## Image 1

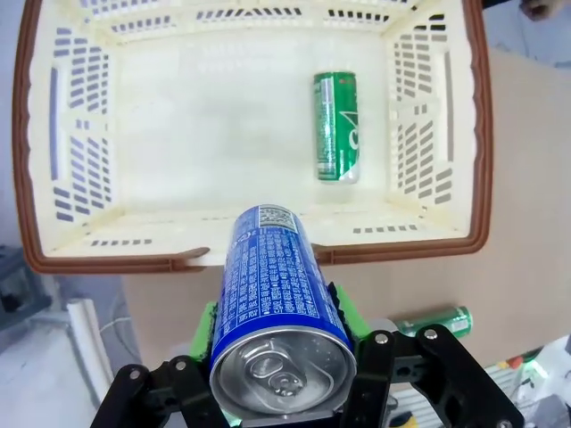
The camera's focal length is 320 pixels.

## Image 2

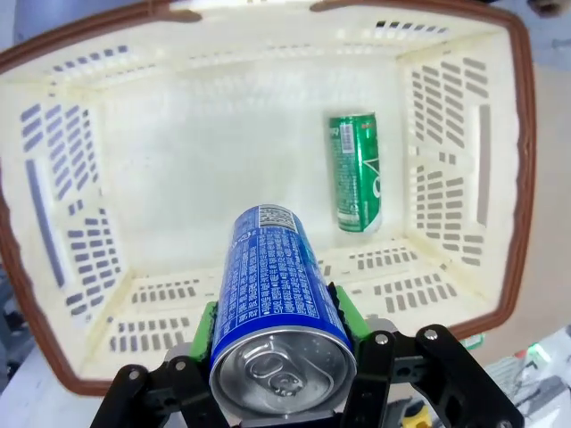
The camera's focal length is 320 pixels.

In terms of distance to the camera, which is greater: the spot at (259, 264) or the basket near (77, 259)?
basket near (77, 259)
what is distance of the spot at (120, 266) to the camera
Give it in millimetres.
341
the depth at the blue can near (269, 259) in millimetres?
140
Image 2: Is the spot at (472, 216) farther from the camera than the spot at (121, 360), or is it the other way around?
spot at (472, 216)
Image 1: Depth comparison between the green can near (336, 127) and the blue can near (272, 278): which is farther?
green can
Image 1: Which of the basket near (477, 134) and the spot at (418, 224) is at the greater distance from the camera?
spot at (418, 224)
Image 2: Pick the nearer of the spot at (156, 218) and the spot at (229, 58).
spot at (229, 58)
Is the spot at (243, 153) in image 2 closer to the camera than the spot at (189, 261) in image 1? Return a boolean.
False
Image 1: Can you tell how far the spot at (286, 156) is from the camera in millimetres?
398
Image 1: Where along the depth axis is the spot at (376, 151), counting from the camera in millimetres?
408
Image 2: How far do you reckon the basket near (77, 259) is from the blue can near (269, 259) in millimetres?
213
